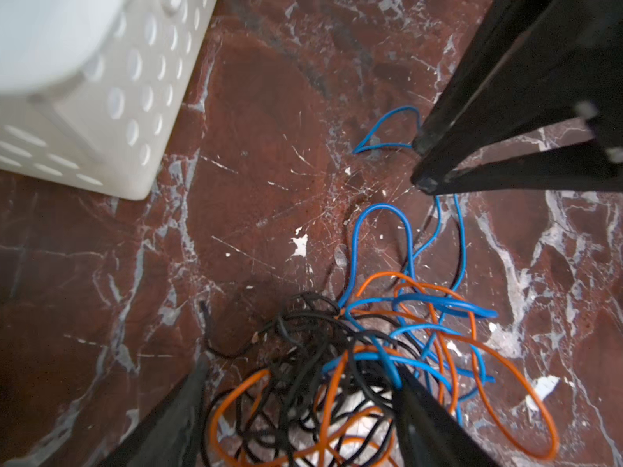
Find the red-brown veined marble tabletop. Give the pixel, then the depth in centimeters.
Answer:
(270, 162), 14.6 centimeters

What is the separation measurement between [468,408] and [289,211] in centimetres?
13.7

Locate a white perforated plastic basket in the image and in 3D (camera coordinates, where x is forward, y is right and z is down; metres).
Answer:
(88,121), at (0.068, -0.061, -0.028)

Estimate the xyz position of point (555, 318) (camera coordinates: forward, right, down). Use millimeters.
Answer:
(170, 151, 49)

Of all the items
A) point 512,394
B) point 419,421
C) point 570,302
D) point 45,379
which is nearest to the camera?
point 419,421

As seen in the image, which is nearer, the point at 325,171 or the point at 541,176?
the point at 541,176

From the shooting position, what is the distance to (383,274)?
0.147m

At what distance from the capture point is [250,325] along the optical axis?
0.125 m

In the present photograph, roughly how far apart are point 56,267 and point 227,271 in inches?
2.88

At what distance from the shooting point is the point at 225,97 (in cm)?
14.7

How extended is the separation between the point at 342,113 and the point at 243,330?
131 mm

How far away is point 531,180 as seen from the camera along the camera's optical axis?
0.106m

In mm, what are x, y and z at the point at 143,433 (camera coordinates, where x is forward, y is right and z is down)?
(63, -42, 47)

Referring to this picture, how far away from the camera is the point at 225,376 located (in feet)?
0.386

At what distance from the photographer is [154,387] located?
0.361 feet

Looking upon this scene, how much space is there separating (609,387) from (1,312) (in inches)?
12.62

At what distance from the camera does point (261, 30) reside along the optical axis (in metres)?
0.163

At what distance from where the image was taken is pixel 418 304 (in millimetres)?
149

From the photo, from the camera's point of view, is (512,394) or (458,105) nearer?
(458,105)
